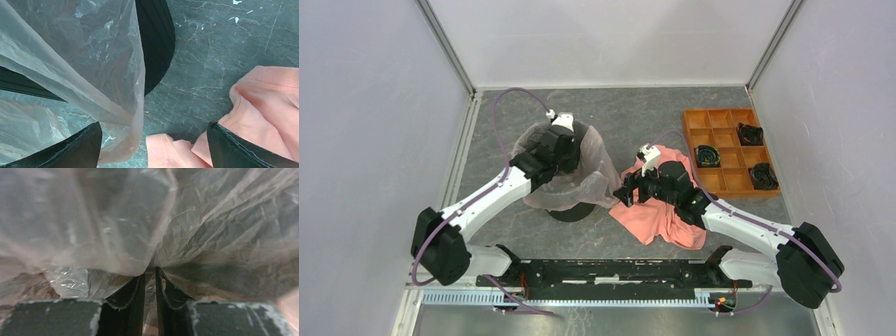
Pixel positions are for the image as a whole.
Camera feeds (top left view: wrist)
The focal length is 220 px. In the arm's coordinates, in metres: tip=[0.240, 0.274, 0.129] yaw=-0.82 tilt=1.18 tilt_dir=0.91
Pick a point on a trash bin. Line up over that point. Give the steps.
Trash bin: at (155, 31)
Where the gripper would land: (183, 138)
Error right in the picture ≈ -0.016 m
Error up in the picture ≈ 0.104 m
Picture right, in the arm's axes = (cos(yaw), sin(yaw)) = (cos(-0.82), sin(-0.82)) = (0.682, -0.731)
Picture up, in the arm's axes = (-sin(yaw), cos(yaw)) = (0.731, 0.682)
Move = error right × picture right + error up × picture up = -0.016 × (0.682, -0.731) + 0.104 × (0.731, 0.682) = (0.065, 0.083) m
Goal = tip + move = (0.240, 0.274) + (0.065, 0.083) = (0.305, 0.357) m
Distance to move = √(0.065² + 0.083²) = 0.105 m
Lined up to begin with (within 0.02 m)? 0.105 ≥ 0.02, so no
